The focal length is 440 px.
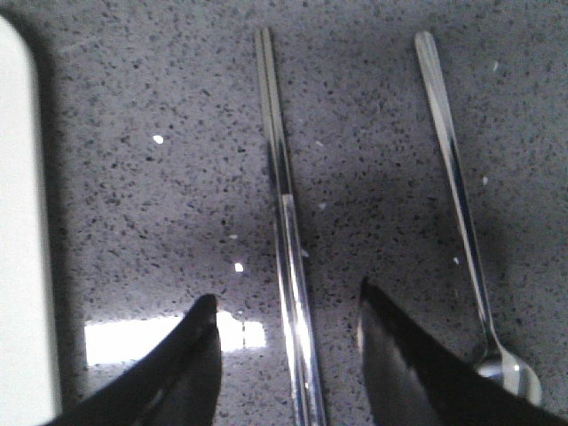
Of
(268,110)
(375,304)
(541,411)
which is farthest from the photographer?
(268,110)

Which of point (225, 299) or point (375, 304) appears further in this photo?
point (225, 299)

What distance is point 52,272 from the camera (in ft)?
0.636

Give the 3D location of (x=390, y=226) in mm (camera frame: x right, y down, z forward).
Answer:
(49, 11, 194)

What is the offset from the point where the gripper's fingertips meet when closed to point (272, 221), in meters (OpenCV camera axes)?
(-0.007, -0.024, 0.077)

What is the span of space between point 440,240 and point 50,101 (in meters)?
0.183

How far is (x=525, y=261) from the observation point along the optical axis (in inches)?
7.62

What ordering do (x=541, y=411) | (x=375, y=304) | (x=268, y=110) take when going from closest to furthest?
(x=541, y=411), (x=375, y=304), (x=268, y=110)

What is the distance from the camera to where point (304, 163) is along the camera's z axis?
19.5 centimetres

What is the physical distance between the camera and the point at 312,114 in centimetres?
19.5

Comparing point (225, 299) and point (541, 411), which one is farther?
point (225, 299)

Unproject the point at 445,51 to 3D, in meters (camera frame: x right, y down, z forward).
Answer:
(0.073, -0.067, 0.196)

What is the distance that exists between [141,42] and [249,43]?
0.048 metres

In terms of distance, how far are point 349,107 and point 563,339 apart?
13.8 cm

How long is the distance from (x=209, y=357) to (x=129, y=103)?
5.37 inches

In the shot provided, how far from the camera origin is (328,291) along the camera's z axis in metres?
0.193

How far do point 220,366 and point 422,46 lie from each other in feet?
0.524

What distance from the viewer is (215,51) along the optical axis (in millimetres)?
196

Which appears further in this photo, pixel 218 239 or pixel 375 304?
pixel 218 239

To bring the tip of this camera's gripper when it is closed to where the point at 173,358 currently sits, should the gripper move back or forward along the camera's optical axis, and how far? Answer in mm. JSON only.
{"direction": "back", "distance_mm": 35}

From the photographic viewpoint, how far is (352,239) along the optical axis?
0.636ft

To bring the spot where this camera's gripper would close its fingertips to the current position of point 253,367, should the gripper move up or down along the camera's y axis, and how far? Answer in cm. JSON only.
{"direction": "down", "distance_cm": 4.0}

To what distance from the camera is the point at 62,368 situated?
0.633 feet

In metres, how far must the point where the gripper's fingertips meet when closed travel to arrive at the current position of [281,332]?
0.081

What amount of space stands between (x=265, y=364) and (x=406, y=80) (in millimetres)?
140

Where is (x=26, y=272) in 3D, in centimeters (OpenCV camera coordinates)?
(-11.1, 3.1, 19.2)

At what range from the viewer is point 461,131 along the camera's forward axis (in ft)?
0.639
